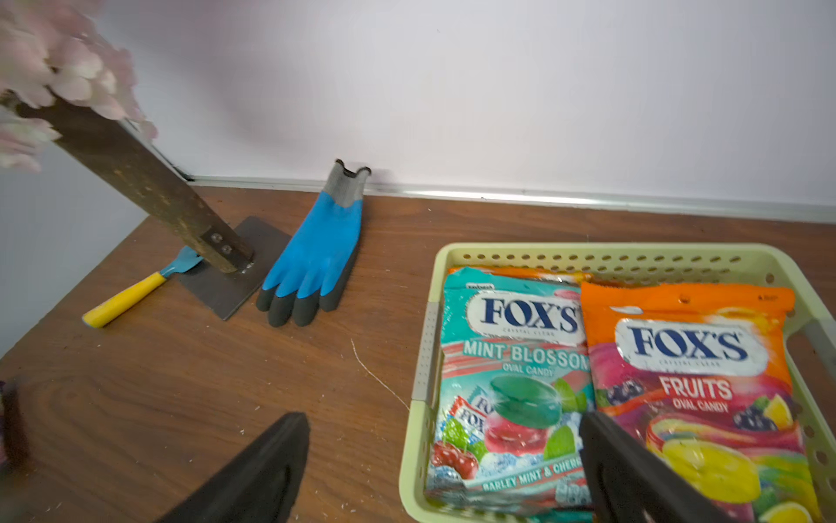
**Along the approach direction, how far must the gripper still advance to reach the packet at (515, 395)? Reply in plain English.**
To be level with the packet at (515, 395), the gripper must still advance 9.1 cm.

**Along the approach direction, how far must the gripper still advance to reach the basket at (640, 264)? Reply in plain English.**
To be level with the basket, the gripper must still advance 19.4 cm.

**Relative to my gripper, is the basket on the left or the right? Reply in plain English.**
In the photo, the basket is found to the right of the gripper.

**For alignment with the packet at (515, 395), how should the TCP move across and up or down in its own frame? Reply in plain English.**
In the gripper's own frame, pointing the fingers straight at the packet at (515, 395) calls for a shift of 6.2 cm to the right and 8.9 cm down.

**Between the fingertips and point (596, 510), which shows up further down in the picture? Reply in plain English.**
In the picture, point (596, 510) appears further down.

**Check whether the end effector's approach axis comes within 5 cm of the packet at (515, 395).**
No

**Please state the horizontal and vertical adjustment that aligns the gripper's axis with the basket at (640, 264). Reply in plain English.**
The sideways and vertical offset from the gripper's axis to the basket at (640, 264) is 20.2 cm to the right and 4.0 cm down.

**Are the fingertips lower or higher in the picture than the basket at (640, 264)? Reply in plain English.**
In the picture, the fingertips appear lower than the basket at (640, 264).

